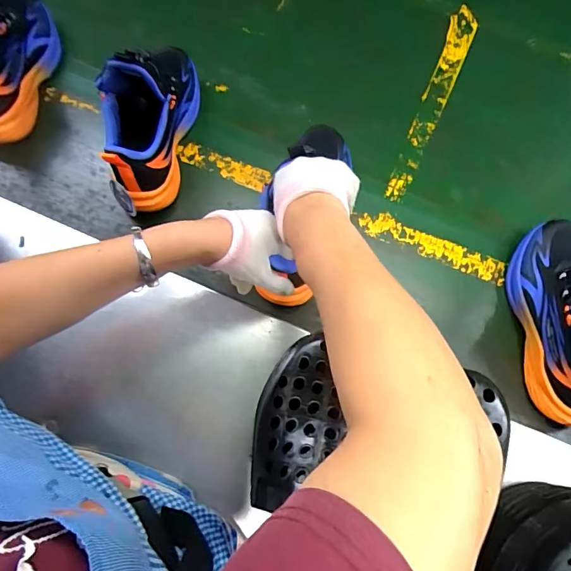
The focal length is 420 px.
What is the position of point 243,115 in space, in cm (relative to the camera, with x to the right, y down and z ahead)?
(-6.3, -25.4, 63.0)

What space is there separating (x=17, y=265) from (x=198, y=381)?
217 millimetres

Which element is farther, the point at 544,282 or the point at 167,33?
the point at 167,33

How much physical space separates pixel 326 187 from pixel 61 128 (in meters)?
0.458

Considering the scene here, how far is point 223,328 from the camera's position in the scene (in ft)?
1.613

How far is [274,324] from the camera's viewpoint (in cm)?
49.1

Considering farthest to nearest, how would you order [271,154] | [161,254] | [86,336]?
[271,154]
[86,336]
[161,254]

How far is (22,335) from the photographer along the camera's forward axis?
1.183ft

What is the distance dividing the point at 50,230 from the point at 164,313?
0.187 m

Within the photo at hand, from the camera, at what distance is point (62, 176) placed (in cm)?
57.7

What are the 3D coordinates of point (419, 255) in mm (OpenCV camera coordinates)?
(176, -40, 555)

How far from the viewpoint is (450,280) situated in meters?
0.548

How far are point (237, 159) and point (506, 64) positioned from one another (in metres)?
0.467

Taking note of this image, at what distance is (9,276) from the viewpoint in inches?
13.98

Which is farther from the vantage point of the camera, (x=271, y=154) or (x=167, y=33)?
(x=167, y=33)

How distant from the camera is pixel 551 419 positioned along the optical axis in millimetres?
494

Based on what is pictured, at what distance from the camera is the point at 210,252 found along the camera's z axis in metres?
0.390

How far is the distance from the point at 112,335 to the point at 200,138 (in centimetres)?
30.3

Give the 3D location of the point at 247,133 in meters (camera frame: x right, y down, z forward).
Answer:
(-0.055, -0.220, 0.609)

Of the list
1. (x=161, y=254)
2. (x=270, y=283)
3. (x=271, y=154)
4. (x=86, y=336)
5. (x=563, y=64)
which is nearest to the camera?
(x=161, y=254)

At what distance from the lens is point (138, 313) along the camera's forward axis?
0.492 metres

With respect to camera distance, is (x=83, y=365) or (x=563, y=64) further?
(x=563, y=64)

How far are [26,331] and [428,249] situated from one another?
0.462 m
